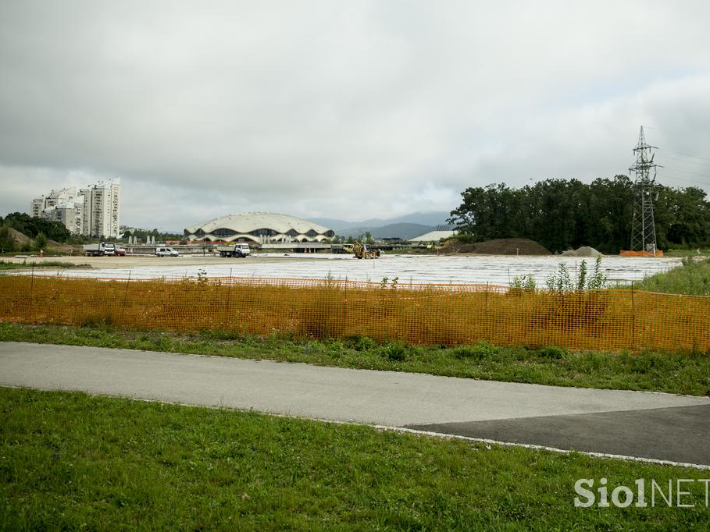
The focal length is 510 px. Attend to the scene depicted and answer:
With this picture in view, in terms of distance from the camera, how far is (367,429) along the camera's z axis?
5.68 m

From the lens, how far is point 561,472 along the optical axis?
4670 millimetres

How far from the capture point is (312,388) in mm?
7528

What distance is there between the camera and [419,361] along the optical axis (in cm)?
936

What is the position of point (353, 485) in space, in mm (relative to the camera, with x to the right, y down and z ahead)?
(-14, 1864, 4347)

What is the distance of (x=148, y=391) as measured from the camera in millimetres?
7181

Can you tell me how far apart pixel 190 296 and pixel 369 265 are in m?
36.7

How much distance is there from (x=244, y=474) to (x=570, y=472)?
2.94m

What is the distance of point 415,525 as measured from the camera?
382cm

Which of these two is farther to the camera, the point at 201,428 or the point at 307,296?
the point at 307,296

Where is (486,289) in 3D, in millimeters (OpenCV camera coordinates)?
(3026, 536, 11879)

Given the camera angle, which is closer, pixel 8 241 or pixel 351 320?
pixel 351 320

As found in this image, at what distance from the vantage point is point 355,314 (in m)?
11.4

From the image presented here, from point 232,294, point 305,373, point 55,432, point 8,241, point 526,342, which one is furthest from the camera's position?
point 8,241

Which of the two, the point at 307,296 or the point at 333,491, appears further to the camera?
the point at 307,296

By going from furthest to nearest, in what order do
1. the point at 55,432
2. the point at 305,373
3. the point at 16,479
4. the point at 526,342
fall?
the point at 526,342 > the point at 305,373 > the point at 55,432 > the point at 16,479

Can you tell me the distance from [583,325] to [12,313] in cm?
1400

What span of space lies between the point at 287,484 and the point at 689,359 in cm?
816

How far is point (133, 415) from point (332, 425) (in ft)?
7.62

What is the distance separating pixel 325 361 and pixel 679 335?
22.2 ft

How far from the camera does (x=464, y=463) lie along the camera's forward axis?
481 centimetres

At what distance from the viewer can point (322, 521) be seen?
3.80 meters

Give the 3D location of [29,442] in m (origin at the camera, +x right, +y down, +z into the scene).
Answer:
(-3.17, 1.73, 4.96)
